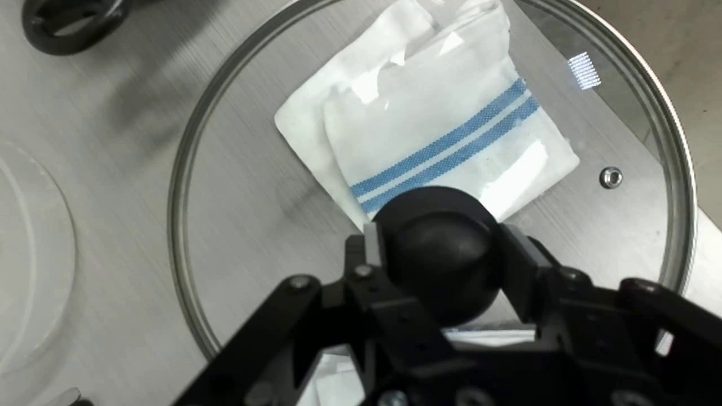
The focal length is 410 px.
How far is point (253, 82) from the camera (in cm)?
35.1
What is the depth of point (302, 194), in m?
0.344
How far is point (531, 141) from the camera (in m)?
0.294
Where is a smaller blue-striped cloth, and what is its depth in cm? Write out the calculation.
Location: (442, 123)
Edges: (349, 186), (531, 94)
Apparent size = √((531 − 349)² + (186 − 94)²) = 204 px
Physical size ≈ 14.6 cm
Distance from the camera = focal length × physical size ÷ apparent size = 410 × 14.6 ÷ 204 = 29.3 cm
